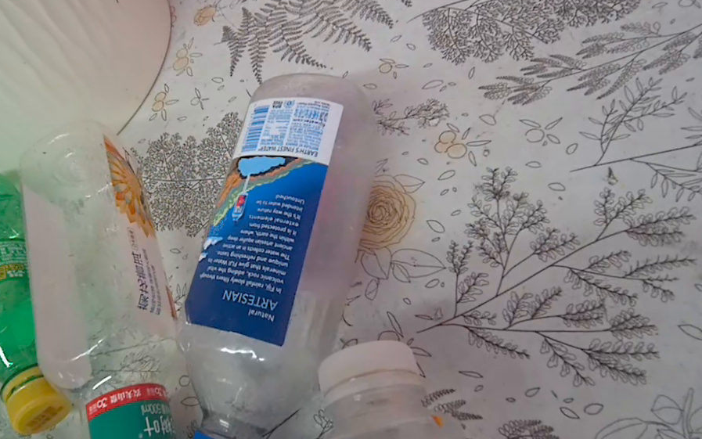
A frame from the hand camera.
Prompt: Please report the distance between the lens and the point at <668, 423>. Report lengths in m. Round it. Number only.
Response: 0.22

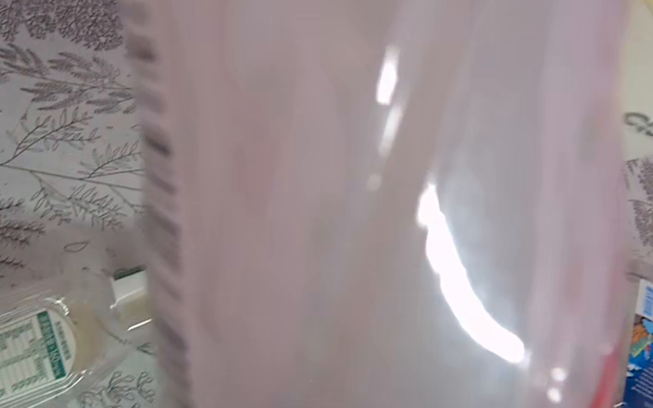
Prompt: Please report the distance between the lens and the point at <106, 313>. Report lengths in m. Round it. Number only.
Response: 0.33

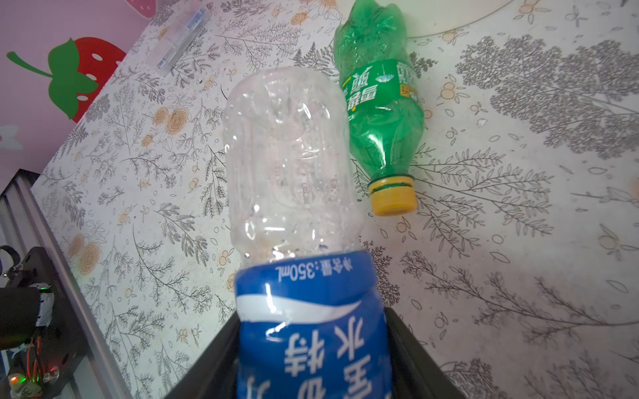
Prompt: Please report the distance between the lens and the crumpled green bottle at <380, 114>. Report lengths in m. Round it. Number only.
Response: 0.15

